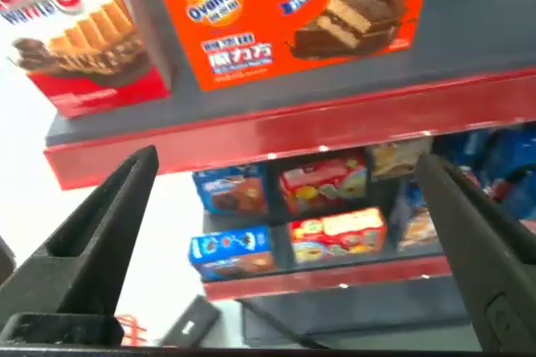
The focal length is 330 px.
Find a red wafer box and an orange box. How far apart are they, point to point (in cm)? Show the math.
Red wafer box: pixel (81, 54), depth: about 23.6 cm
Orange box: pixel (256, 36), depth: about 23.7 cm
Gap across the image: about 12.7 cm
Depth gap = 23.7 - 23.6 = 0.1 cm
Total distance = sqrt(gap across the image^2 + depth gap^2) = sqrt(12.7^2 + 0.1^2) = 12.7 cm
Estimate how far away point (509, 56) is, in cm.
25.1
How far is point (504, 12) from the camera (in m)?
0.278
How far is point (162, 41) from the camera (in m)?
0.288
